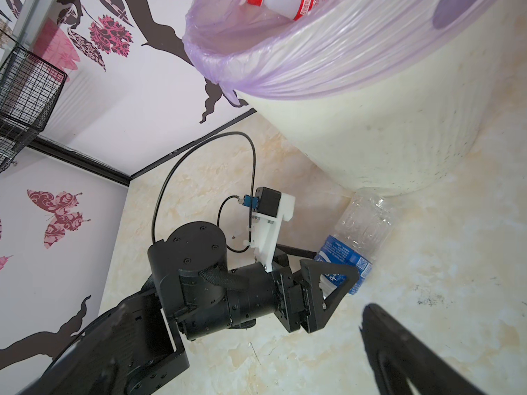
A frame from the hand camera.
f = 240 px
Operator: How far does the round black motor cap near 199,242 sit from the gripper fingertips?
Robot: 13.9cm
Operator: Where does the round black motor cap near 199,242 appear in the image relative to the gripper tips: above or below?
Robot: above
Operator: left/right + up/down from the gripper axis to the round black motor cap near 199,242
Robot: 4.3cm to the left, 6.2cm down
